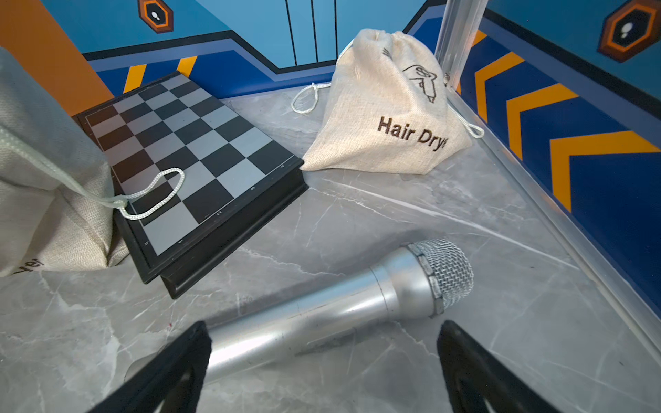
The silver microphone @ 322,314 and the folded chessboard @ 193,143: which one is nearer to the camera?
The nearer one is the silver microphone.

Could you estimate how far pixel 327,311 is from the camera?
Estimated at 5.9 inches.

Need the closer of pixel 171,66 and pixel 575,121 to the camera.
Pixel 575,121, by the look of it.

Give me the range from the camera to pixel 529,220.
The camera is 8.5 inches from pixel 529,220.

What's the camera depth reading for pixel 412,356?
6.4 inches.

